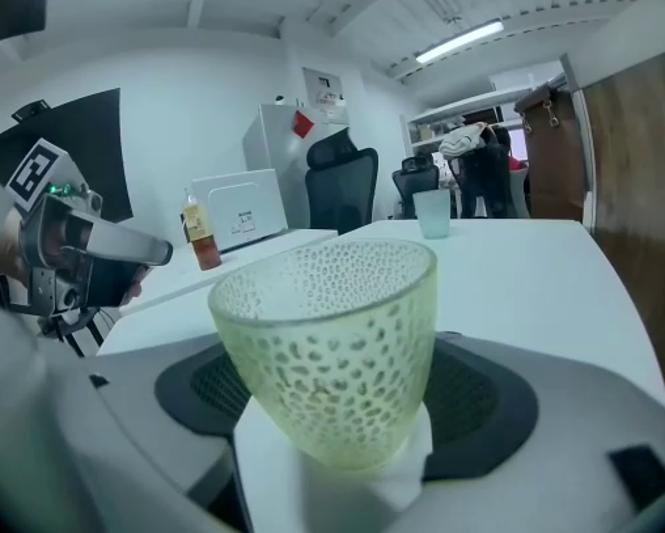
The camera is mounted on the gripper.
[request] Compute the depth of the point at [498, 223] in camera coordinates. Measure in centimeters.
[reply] Around 37.5 cm.
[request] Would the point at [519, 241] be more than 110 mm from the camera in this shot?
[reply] yes
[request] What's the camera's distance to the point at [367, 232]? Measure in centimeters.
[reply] About 56.9 cm from the camera.
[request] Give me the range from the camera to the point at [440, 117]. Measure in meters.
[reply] I'd say 2.324 m.
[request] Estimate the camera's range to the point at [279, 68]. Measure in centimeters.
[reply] About 135.1 cm.
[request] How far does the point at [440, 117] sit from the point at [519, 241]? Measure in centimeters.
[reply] I'd say 338.0 cm.
